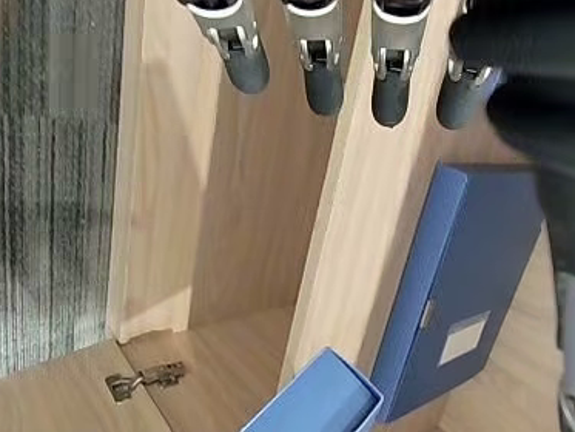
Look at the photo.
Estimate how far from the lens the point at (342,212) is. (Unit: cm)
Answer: 37.5
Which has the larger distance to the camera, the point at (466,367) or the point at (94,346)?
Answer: point at (94,346)
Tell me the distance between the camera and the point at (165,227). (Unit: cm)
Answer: 73.9
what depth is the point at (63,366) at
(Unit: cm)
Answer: 74.9
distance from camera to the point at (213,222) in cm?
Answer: 77.7
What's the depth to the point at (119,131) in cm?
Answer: 70.9
